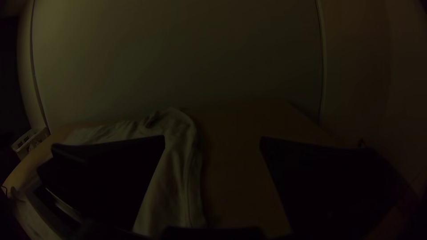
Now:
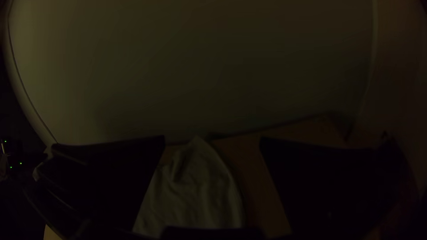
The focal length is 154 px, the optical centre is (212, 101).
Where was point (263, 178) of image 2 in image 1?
[217, 125]
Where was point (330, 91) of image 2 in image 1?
[282, 80]
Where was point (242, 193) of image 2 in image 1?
[199, 132]
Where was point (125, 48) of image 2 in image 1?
[136, 33]
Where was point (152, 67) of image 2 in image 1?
[150, 47]
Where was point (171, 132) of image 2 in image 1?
[152, 104]
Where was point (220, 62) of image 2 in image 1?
[194, 48]
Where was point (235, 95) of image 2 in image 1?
[202, 73]
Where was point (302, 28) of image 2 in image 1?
[251, 29]
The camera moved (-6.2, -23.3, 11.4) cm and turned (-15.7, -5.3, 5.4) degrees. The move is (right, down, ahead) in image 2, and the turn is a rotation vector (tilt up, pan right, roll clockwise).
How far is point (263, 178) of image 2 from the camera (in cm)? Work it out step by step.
Match in image 1: (217, 125)
Lens distortion: too large to triangulate
Depth ≈ 30.6 cm
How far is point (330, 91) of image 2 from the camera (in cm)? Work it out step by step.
Match in image 1: (282, 80)
Lens distortion: too large to triangulate
Depth ≈ 38.9 cm
